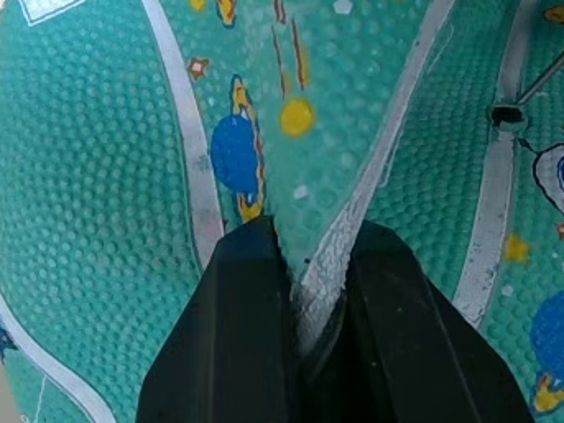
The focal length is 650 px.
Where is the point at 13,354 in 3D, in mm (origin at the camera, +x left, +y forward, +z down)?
(51, 123, 27)

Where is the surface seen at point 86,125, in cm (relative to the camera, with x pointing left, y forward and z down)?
(3.5, 11.5, -1.5)

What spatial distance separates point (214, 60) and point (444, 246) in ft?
0.158

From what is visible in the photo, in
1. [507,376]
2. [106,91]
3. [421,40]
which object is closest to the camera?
[507,376]

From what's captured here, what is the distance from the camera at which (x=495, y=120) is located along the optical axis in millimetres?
125

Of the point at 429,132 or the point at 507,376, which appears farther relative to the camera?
the point at 429,132

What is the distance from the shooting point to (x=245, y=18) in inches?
3.76

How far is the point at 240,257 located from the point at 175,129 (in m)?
0.043

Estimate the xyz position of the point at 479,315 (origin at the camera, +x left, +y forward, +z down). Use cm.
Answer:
(-3.0, 10.4, 1.6)

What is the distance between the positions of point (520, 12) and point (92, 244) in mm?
99

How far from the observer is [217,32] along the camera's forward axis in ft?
0.346

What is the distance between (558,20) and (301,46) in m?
0.079

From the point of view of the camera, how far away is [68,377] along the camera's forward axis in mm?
115

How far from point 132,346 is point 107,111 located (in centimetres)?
4.1

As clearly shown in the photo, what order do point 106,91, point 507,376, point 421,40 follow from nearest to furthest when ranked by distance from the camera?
point 507,376
point 421,40
point 106,91

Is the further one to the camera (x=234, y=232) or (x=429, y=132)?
(x=429, y=132)

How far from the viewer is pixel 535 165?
0.395ft

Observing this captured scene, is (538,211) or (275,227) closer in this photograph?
(275,227)

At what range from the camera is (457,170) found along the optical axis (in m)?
0.116

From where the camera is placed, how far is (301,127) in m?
0.082

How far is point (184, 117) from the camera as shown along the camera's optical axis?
0.360 ft

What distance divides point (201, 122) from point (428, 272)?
0.044 metres

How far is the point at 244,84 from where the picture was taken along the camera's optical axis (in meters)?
0.101
